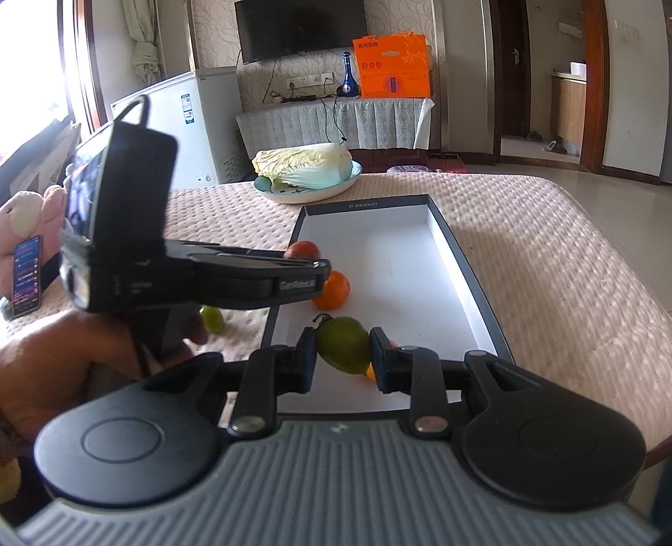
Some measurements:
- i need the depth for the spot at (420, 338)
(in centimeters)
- approximately 25.7cm
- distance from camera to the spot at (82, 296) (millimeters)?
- approximately 92mm
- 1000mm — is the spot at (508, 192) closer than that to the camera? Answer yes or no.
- yes
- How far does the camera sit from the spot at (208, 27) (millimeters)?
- approximately 1789mm
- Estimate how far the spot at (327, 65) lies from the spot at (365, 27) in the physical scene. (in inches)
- approximately 15.7in
